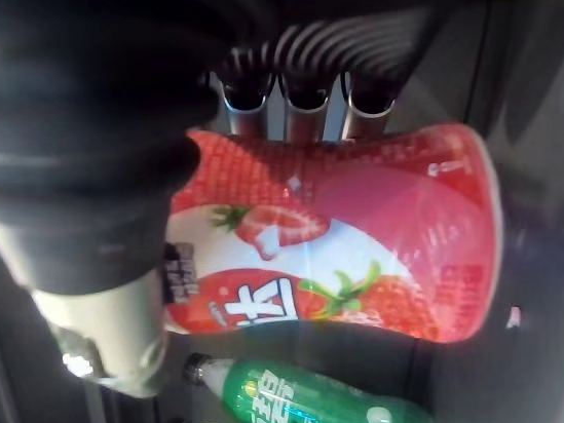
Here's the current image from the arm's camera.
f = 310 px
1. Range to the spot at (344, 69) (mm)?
80 mm
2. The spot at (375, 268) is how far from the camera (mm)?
86 mm
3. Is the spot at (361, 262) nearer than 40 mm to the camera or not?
no
